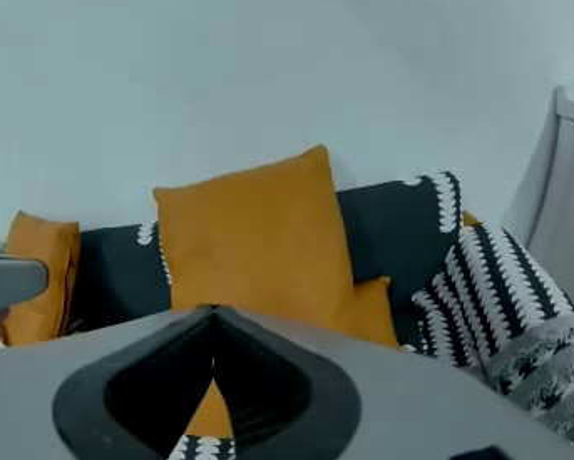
point [253, 206] distance from lens (meters): 0.449
greater camera distance (point [285, 218], point [405, 158]): point [405, 158]
sensor-to-point [153, 99] distance (meters): 0.436
estimated depth of the large pillow seen at [260, 240] (meters): 0.434
point [288, 47] camera distance (meters): 0.413
point [302, 46] camera distance (meters): 0.414
estimated depth of point [390, 173] (meters): 0.583
